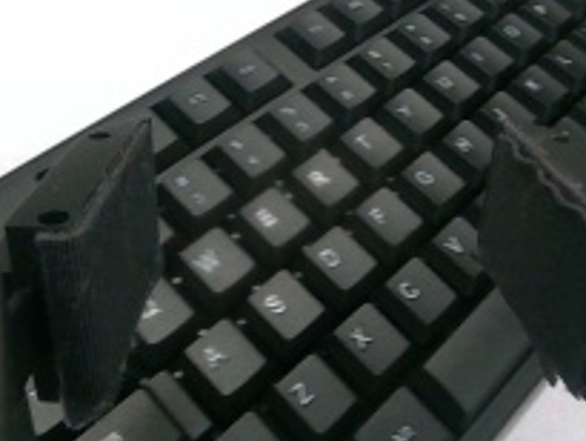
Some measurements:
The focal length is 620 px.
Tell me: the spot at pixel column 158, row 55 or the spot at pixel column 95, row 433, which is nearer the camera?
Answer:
spot at pixel column 95, row 433
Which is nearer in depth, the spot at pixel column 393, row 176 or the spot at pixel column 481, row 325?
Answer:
spot at pixel column 481, row 325
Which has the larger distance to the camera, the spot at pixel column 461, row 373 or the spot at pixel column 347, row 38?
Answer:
spot at pixel column 347, row 38
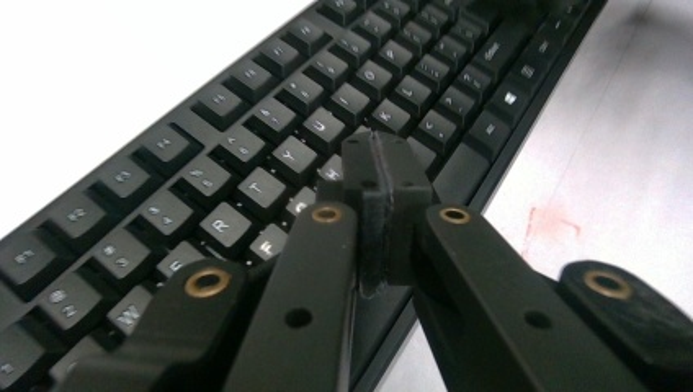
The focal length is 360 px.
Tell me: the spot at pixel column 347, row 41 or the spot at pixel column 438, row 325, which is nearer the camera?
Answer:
spot at pixel column 438, row 325
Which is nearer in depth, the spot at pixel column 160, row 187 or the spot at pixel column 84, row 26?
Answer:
spot at pixel column 160, row 187
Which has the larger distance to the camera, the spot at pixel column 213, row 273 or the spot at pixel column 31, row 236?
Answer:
spot at pixel column 31, row 236
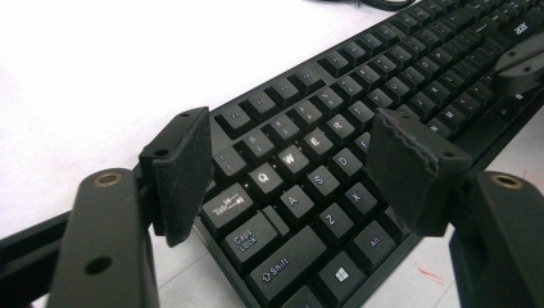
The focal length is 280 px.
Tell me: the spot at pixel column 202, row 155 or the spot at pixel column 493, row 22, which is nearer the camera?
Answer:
spot at pixel column 202, row 155
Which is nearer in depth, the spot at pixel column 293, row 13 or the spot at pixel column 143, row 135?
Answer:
spot at pixel column 143, row 135
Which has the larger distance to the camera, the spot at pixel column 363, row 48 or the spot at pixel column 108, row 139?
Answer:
spot at pixel column 363, row 48
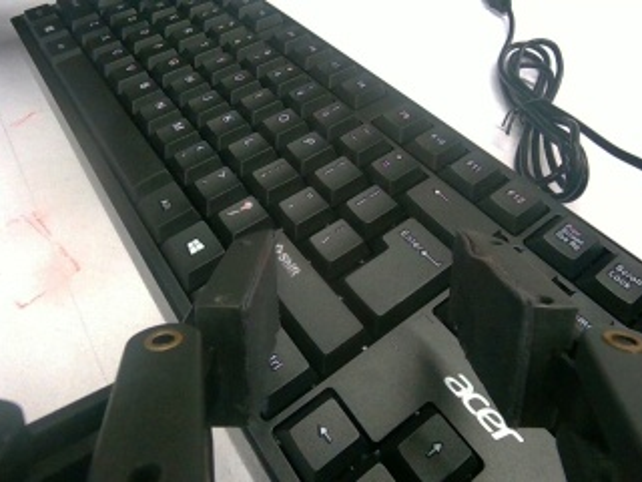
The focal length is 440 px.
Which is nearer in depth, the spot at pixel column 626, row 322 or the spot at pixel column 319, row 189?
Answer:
spot at pixel column 626, row 322
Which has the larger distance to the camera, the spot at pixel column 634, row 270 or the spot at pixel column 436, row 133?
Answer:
spot at pixel column 436, row 133
